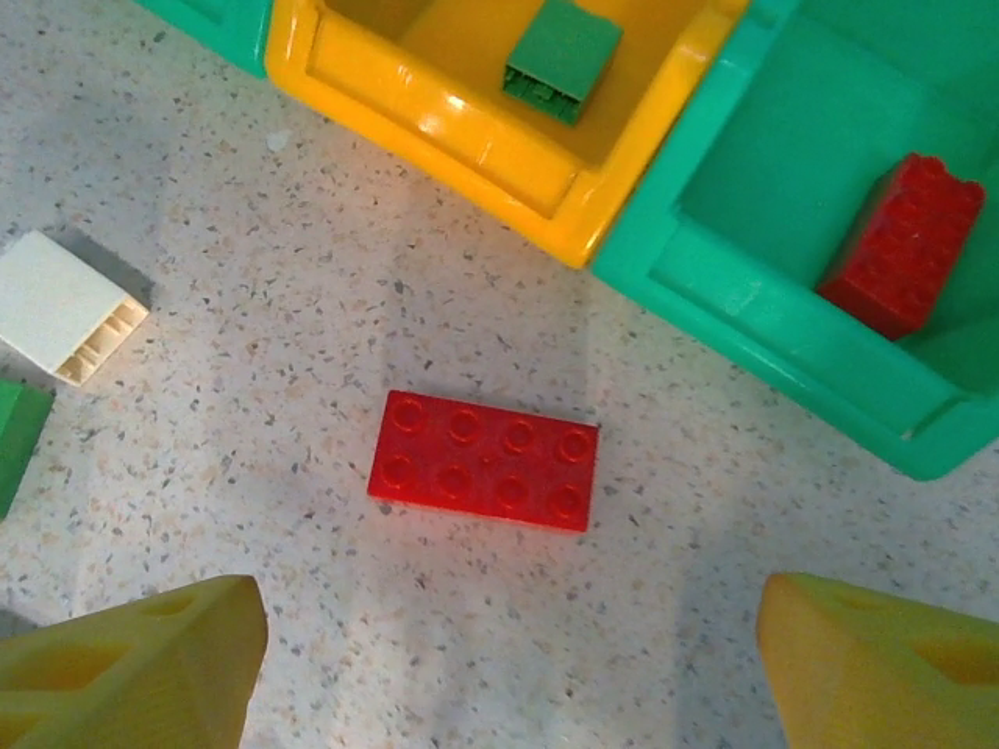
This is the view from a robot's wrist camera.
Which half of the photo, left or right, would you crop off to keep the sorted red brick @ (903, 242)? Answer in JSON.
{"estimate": "left"}
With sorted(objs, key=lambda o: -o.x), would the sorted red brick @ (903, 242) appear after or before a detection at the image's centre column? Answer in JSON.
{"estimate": "before"}
